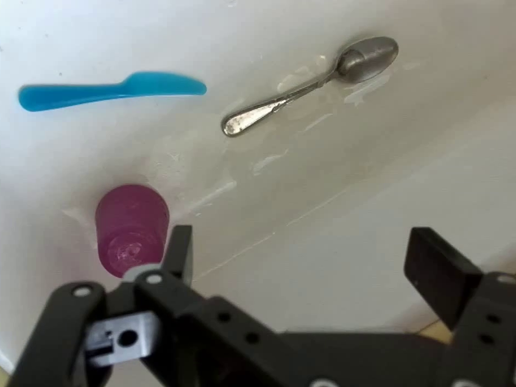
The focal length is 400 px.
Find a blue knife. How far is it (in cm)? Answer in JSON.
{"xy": [109, 93], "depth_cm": 38.4}
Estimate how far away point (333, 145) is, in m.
0.45
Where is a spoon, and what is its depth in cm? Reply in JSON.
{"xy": [296, 94], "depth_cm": 41.8}
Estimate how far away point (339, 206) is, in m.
0.46
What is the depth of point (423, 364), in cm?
8.5
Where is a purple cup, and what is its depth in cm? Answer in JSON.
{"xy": [131, 218], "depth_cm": 35.6}
